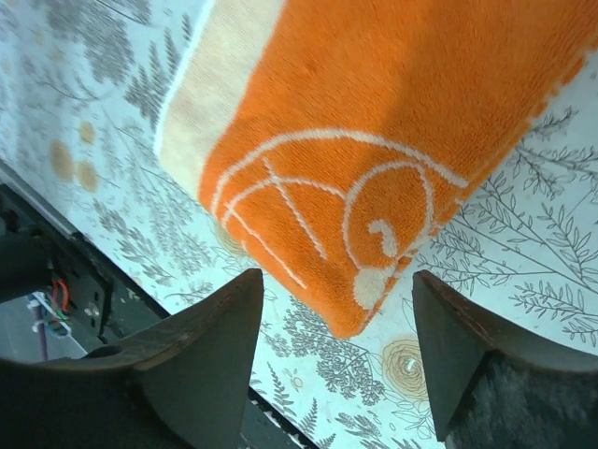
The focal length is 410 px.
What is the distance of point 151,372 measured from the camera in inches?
2.55

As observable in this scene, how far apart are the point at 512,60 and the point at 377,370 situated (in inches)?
7.27

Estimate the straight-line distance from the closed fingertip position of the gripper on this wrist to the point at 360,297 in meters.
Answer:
0.061

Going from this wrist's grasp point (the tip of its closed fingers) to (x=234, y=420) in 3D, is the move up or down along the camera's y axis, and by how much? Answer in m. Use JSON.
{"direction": "down", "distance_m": 0.035}

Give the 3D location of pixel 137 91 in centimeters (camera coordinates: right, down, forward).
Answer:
(-11.8, -9.8, 31.1)

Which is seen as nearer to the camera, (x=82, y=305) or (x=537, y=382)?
(x=537, y=382)

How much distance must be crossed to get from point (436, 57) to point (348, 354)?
0.588 feet

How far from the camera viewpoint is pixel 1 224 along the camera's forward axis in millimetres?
468

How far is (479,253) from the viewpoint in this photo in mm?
194

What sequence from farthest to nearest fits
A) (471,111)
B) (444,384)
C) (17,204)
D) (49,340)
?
(49,340) → (17,204) → (471,111) → (444,384)

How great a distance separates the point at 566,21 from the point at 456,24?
39 mm

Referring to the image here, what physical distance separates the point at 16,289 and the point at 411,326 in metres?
0.374

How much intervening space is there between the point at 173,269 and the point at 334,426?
0.173 meters

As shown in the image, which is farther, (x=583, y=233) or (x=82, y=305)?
(x=82, y=305)

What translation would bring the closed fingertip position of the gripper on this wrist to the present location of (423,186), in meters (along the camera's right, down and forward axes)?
(0.042, -0.036, 0.031)

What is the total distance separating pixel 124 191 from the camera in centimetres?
35.0

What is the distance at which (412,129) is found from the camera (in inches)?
6.99

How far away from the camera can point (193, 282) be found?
32.7cm

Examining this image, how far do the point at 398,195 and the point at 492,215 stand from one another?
4.7cm

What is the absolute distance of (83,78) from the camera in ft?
1.136

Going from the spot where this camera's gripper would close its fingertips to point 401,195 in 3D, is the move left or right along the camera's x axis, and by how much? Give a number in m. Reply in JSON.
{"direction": "right", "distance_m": 0.033}

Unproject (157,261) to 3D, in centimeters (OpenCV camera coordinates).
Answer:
(-11.6, 3.1, 34.7)

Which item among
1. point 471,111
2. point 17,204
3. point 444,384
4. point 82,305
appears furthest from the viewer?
point 17,204

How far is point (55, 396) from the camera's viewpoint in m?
0.049

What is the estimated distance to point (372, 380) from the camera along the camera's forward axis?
24.8cm

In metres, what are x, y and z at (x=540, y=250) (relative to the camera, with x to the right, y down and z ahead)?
(0.112, 0.012, 0.177)

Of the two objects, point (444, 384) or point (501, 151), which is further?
point (501, 151)
